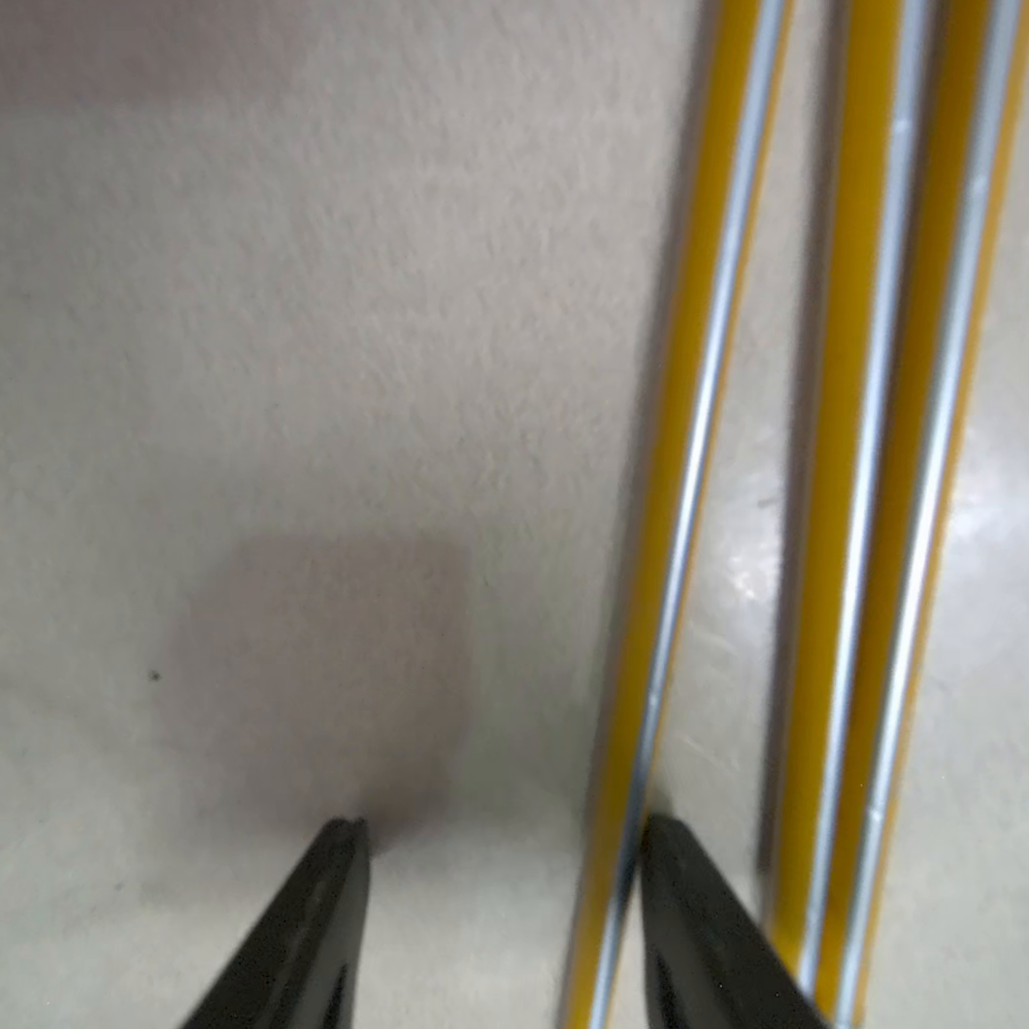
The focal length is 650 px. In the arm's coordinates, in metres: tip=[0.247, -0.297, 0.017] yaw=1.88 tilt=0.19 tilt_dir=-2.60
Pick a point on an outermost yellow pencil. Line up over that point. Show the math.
Outermost yellow pencil: pixel (678, 425)
Going straight down, the gripper lands at: (518, 856)
Error right in the image ~ 0.018 m
Error up in the image ~ 0.060 m
Image right, in the arm's axes = (cos(yaw), sin(yaw)) = (cos(1.88), sin(1.88)) = (-0.304, 0.953)
Image up, in the arm's axes = (-sin(yaw), cos(yaw)) = (-0.953, -0.304)
Move = error right * image right + error up * image up = 0.018 * (-0.304, 0.953) + 0.060 * (-0.953, -0.304) = (-0.063, -0.001) m
Target = tip + move = (0.247, -0.297) + (-0.063, -0.001) = (0.184, -0.298) m
Distance to move = sqrt((-0.063)**2 + (-0.001)**2) = 0.063 m
Lined up before the move (within 0.02 m)? 0.063 >= 0.02, so no
